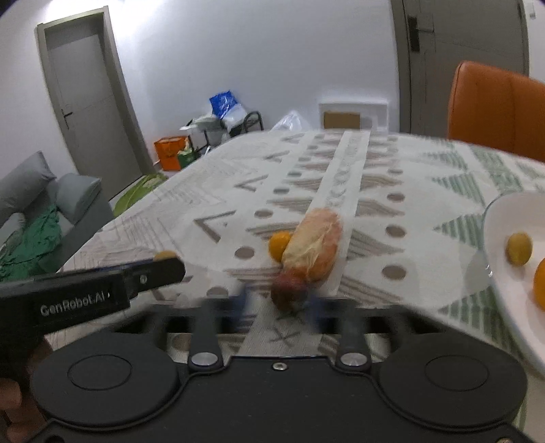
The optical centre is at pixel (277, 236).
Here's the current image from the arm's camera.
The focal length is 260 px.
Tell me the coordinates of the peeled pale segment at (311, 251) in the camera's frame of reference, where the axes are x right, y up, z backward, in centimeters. (2.2, -1.9, -17.7)
